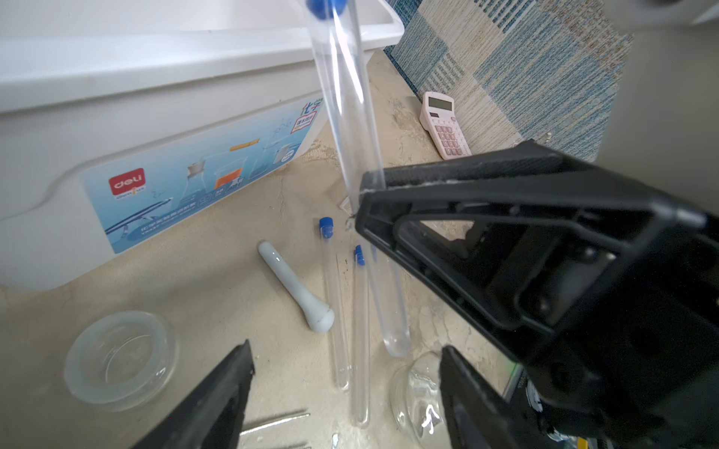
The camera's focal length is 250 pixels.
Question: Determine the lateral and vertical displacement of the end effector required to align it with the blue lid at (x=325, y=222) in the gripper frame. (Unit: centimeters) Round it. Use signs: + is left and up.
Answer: (+2, -5)

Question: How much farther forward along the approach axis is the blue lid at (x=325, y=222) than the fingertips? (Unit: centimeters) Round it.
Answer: 19

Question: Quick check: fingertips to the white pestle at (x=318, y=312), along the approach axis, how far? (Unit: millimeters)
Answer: 107

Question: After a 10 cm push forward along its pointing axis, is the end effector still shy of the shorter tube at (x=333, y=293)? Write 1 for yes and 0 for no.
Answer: 1

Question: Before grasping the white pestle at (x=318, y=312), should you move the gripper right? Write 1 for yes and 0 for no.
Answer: 0

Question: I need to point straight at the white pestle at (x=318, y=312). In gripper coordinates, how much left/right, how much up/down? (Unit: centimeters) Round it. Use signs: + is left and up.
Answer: (+2, -9)

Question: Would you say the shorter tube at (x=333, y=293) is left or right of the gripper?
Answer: left

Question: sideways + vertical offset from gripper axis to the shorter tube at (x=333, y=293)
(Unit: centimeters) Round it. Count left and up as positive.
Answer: (+1, -10)

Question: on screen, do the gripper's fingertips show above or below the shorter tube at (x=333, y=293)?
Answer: below

